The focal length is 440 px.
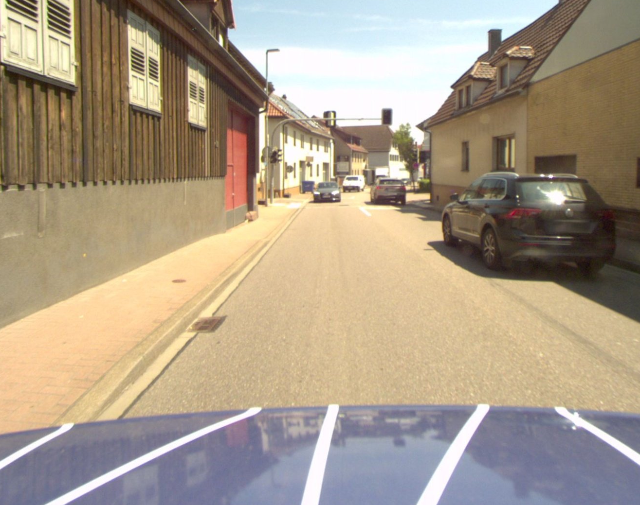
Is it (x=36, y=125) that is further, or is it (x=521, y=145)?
(x=521, y=145)

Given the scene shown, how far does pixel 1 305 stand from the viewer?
4.37 meters

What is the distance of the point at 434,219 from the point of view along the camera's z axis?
1778 centimetres

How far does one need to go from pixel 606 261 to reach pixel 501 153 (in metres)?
12.7

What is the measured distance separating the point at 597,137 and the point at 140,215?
10.5 metres

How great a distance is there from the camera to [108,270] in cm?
626

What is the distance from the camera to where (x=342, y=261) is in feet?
29.7

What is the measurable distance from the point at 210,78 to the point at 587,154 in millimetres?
9617

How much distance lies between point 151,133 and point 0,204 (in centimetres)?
334

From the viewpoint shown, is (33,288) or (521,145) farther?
(521,145)

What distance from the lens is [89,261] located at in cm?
575

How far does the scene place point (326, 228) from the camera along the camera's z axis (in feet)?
49.1

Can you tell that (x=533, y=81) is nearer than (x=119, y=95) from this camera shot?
No

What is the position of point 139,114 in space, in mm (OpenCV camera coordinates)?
(-2741, -2113, 6596)

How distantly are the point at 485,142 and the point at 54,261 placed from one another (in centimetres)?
1684

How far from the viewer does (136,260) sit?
6.95m

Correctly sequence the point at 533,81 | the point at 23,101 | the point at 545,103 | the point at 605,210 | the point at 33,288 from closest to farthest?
the point at 23,101 < the point at 33,288 < the point at 605,210 < the point at 545,103 < the point at 533,81

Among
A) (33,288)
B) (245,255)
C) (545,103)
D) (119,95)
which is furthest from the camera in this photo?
(545,103)

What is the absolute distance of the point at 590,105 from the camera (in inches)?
417

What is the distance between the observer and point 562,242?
573 cm

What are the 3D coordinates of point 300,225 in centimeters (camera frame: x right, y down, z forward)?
(-70, -104, 1607)

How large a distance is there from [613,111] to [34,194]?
1135 cm

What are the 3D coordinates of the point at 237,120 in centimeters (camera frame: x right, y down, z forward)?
(-272, -437, 1421)
